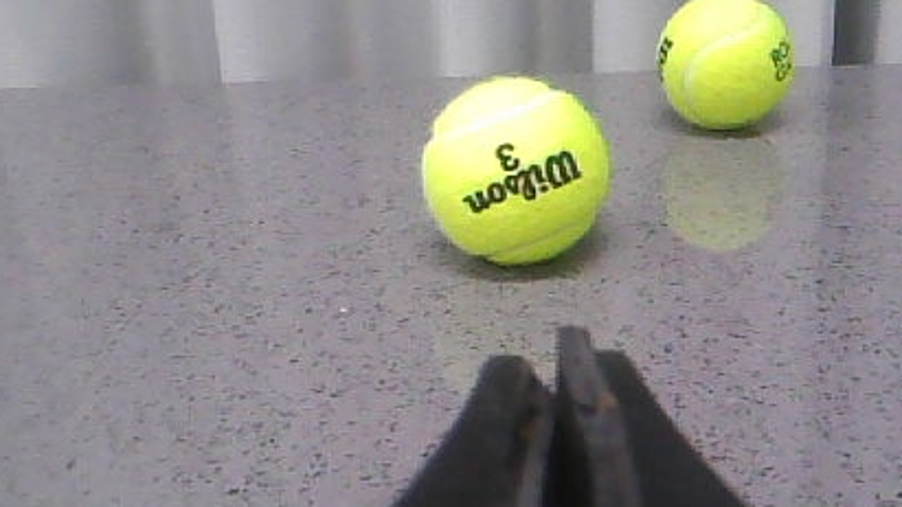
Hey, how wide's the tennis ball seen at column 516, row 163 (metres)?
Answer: ~0.06 metres.
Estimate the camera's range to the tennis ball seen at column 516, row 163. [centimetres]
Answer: ~36 centimetres.
